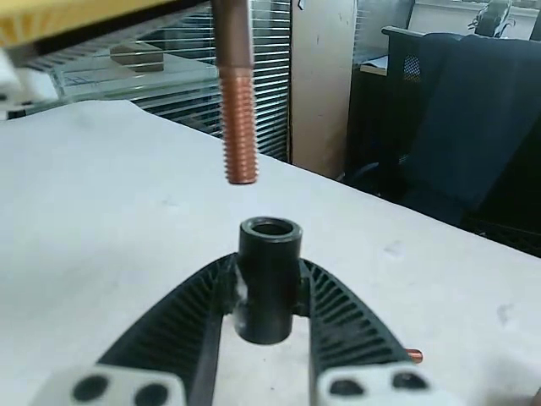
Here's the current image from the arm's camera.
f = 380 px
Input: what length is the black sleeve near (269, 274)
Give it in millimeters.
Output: Around 41 millimeters, longest side.
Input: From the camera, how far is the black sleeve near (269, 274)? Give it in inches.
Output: About 4.5 inches.
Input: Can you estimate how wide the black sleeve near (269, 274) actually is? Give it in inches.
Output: Just about 0.8 inches.
